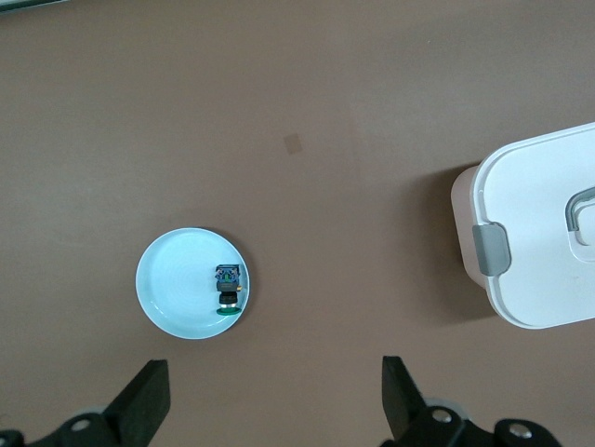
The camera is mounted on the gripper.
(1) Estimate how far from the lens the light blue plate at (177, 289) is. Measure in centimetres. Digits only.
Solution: 59.7
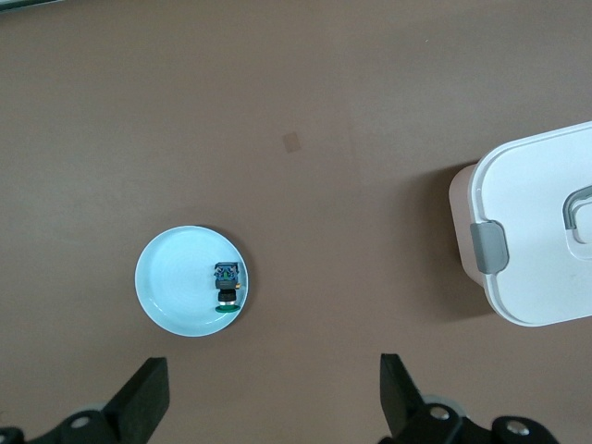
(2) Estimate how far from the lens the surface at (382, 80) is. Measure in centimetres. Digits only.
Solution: 56.2
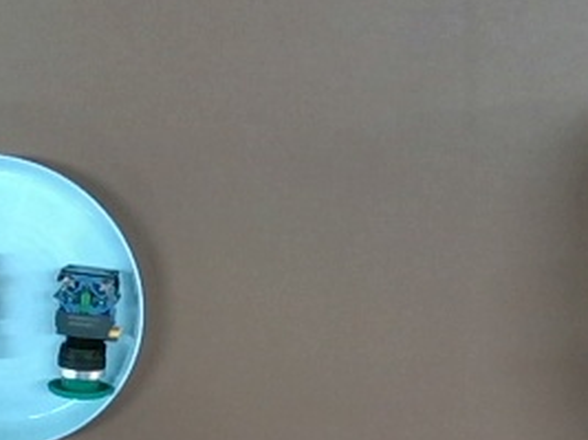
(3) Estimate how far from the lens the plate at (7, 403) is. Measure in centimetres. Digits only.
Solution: 52.8
